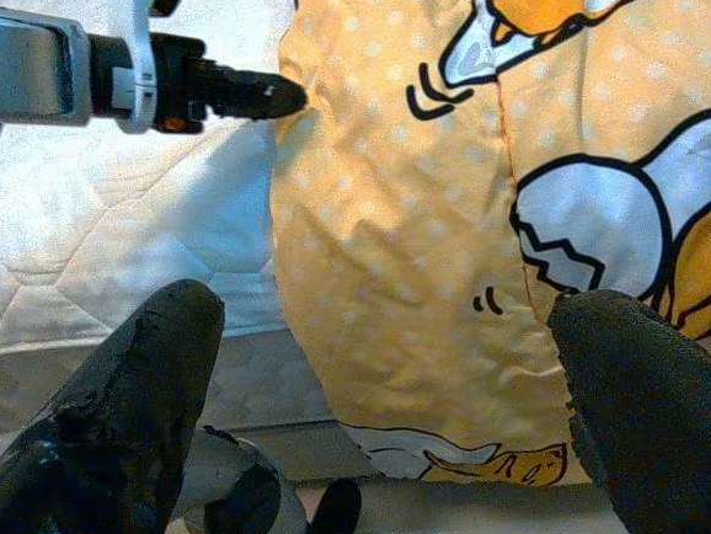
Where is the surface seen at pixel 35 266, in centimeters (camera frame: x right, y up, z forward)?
(-27.9, 0.1, 43.0)

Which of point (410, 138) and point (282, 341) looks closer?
point (410, 138)

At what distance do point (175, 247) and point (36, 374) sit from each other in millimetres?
235

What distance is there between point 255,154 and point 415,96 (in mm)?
134

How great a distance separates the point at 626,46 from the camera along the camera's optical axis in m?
0.304

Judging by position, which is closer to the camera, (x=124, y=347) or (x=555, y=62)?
(x=124, y=347)

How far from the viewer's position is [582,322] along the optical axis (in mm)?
92

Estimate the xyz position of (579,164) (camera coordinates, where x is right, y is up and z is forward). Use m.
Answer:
(0.138, 0.063, 0.304)

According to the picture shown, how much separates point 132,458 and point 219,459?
415 mm

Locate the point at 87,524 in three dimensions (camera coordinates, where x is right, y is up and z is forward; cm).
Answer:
(-3.1, -3.0, 5.8)

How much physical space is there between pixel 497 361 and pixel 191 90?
0.943ft

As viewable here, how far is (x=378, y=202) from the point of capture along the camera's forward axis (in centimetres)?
33.1

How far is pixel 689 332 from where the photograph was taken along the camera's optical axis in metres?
0.344

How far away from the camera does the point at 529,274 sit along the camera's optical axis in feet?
1.108

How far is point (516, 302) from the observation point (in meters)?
0.351

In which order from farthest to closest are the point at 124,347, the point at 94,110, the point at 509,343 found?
the point at 509,343, the point at 94,110, the point at 124,347

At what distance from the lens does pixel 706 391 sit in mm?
66

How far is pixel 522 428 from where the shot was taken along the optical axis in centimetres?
44.5

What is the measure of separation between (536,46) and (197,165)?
0.868ft

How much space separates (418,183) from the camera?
0.319 metres

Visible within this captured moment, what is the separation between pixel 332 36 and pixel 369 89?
0.059 metres

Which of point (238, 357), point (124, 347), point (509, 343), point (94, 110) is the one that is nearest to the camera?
point (124, 347)

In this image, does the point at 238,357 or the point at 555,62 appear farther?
the point at 238,357
